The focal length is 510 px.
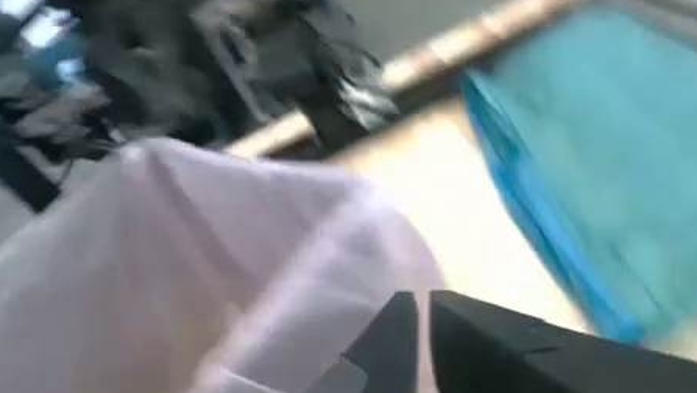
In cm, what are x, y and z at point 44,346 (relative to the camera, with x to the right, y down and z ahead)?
(-16.7, 8.3, 27.9)

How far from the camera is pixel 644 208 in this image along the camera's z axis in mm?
360

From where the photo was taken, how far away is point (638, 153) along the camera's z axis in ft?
1.323

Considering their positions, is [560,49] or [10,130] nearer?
[10,130]

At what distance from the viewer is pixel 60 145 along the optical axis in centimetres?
32.8

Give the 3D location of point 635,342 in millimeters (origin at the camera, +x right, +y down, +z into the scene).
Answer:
(172, 87, 289)

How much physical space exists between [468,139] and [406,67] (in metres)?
0.241

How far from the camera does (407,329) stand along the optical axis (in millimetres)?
84

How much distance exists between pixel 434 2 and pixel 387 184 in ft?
9.525

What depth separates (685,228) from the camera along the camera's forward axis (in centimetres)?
33.1

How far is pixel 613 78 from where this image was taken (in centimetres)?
47.6

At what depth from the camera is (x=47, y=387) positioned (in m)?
0.281

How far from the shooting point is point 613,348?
0.206 ft

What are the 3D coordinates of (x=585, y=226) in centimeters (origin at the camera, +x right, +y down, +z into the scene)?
(17.5, 2.2, 36.4)

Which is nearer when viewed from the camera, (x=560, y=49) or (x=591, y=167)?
(x=591, y=167)

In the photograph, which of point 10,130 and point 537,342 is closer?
point 537,342

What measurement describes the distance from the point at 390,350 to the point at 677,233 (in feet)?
1.094

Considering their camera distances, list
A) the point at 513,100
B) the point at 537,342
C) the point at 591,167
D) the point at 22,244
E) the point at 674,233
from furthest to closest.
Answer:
1. the point at 513,100
2. the point at 591,167
3. the point at 674,233
4. the point at 22,244
5. the point at 537,342

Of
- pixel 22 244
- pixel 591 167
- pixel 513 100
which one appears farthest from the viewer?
pixel 513 100

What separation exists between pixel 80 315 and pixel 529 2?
70.8cm

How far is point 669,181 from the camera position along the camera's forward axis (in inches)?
14.55

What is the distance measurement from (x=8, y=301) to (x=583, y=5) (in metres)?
0.674

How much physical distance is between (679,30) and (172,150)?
1.647 ft
